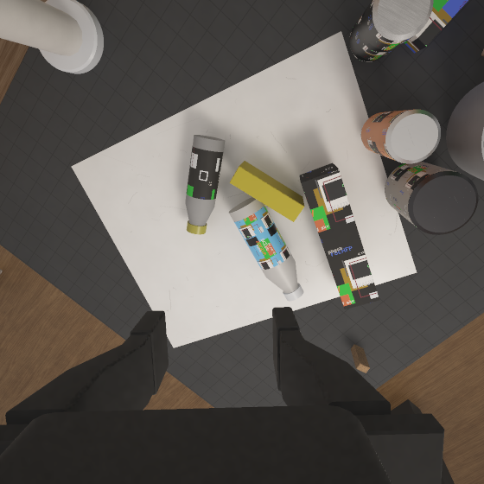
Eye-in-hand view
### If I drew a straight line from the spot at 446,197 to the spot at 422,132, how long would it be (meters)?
0.087 meters

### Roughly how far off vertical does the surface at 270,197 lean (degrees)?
90°

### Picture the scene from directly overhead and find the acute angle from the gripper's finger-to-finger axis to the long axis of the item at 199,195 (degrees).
78°

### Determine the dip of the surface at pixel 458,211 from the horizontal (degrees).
0°

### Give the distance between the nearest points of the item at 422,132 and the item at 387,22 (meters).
0.063 meters

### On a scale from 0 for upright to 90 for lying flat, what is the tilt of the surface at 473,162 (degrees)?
2°

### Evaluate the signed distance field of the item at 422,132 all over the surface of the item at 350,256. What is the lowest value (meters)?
0.047 meters

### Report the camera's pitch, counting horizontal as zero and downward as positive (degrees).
69°

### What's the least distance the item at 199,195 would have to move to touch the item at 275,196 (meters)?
0.021 meters

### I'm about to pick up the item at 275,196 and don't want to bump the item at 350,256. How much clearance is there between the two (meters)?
0.005 meters

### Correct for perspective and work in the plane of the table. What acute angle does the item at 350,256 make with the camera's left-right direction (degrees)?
68°

